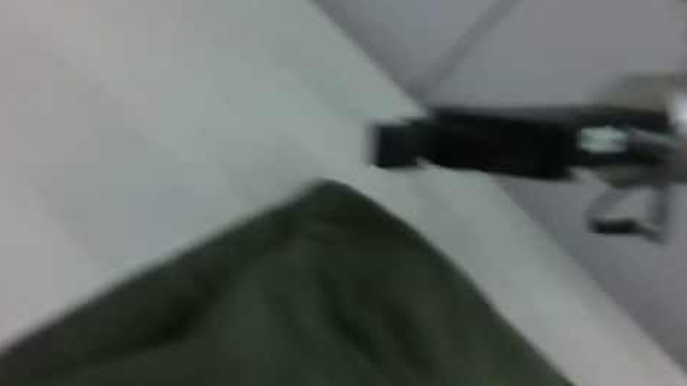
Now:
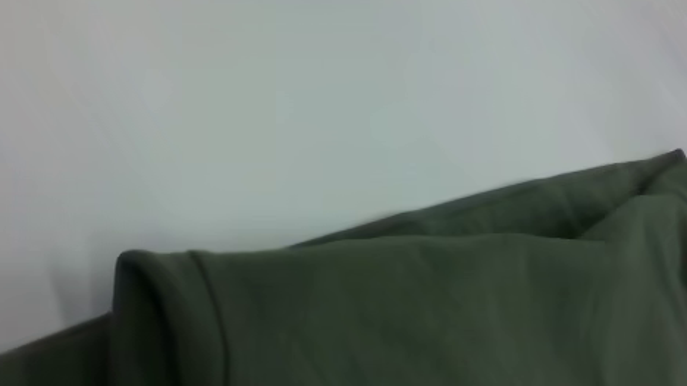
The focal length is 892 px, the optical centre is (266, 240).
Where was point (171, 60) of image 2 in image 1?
out of view
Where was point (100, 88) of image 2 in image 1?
out of view
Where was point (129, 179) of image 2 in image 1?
out of view
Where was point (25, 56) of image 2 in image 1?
out of view
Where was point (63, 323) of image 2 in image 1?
out of view
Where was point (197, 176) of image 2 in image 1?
out of view
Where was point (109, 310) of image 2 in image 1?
out of view
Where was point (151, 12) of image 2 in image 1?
out of view
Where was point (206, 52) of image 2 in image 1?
out of view
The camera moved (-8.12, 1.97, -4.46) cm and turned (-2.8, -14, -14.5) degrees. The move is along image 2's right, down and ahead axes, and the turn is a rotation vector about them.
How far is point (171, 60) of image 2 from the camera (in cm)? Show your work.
Match in image 1: out of view, so can't triangulate
Estimated depth: about 28.1 cm
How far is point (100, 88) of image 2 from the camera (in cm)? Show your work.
Match in image 1: out of view, so can't triangulate
Estimated depth: about 25.4 cm
